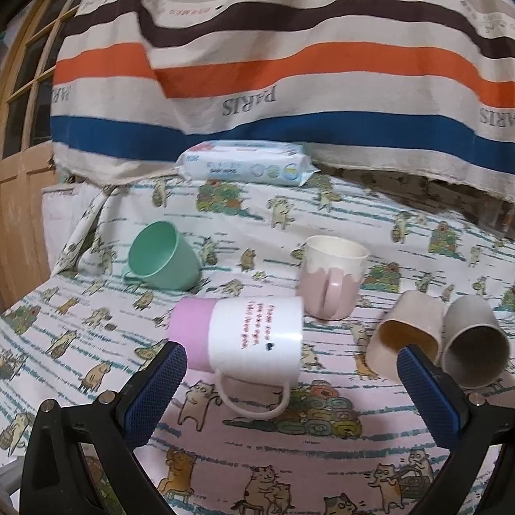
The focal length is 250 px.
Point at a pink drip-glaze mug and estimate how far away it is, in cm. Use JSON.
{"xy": [332, 269], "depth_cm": 28.1}
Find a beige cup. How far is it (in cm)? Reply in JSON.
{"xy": [414, 320], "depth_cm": 21.3}
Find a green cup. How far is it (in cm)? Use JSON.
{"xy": [172, 269], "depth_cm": 30.9}
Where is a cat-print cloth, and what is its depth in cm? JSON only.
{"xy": [351, 454], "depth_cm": 14.8}
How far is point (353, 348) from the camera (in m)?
0.275
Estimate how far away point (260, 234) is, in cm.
38.3
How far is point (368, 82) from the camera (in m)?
0.319
